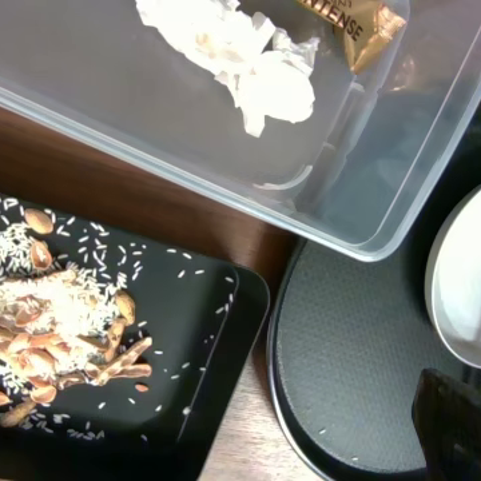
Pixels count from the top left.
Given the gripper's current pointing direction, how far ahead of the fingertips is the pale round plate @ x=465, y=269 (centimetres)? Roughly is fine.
Still 26 cm.
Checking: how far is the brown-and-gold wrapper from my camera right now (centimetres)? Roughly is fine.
28 cm.
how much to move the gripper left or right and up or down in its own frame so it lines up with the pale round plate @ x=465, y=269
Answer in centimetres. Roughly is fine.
It's 23 cm right and 12 cm down.
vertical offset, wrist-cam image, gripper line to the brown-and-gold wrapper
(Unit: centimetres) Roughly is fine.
Just 8 cm up.
